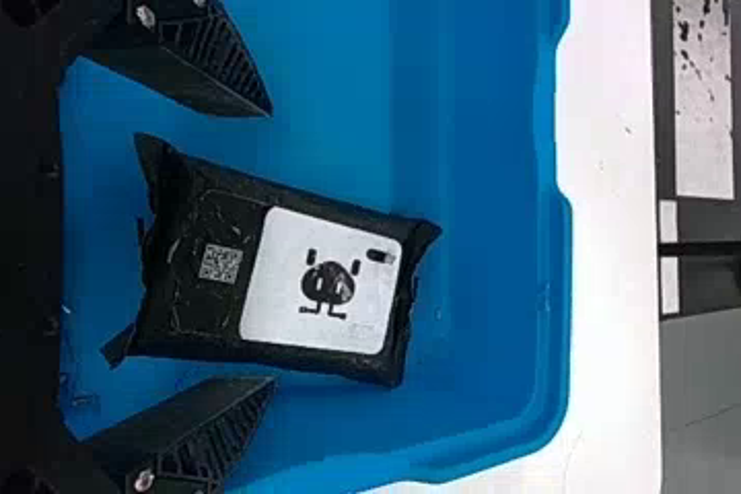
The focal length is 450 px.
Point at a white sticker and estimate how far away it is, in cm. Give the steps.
Position in the image: (320, 301)
Edges: (254, 271), (393, 303)
Apparent size = sqrt((393 - 254)^2 + (303 - 271)^2) = 143 px
Actual size: about 6.7 cm
Depth = focal length * actual size / apparent size = 450 * 6.7 / 143 = 21.1 cm
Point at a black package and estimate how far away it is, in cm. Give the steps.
Position in the image: (280, 266)
Edges: (143, 252), (414, 294)
Apparent size = sqrt((414 - 143)^2 + (294 - 252)^2) = 274 px
Actual size: about 11.7 cm
Depth = focal length * actual size / apparent size = 450 * 11.7 / 274 = 19.2 cm
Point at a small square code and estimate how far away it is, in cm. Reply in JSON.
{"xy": [223, 258], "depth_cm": 17.3}
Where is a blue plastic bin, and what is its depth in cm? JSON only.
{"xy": [410, 81], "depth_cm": 25.4}
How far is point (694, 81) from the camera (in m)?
1.721
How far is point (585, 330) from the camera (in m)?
0.326
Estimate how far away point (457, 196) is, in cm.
25.7
